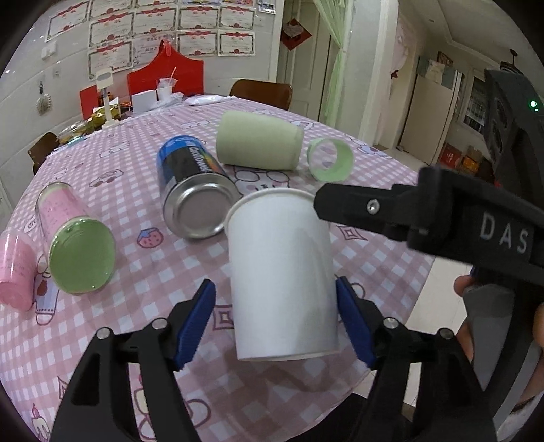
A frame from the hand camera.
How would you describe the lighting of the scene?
The scene is brightly and fairly evenly lit, so the objects on the table are clearly visible.
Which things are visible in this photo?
The photo shows a black gripper, several cylindrical cup-like objects on a table with a patterned cloth, chairs, sheets of paper on a wall, and part of a person's hand.
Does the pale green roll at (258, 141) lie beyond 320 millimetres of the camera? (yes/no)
No.
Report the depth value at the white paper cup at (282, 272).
Approximately 99 millimetres.
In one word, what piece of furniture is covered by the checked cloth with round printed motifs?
Table
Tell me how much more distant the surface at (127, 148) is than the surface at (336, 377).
Approximately 242 millimetres.
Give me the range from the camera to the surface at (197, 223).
Approximately 162 millimetres.
